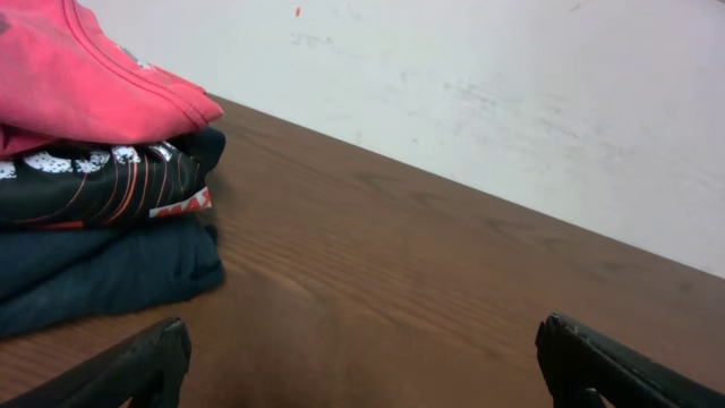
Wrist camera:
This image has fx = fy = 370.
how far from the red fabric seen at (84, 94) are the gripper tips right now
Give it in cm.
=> 21.8 cm
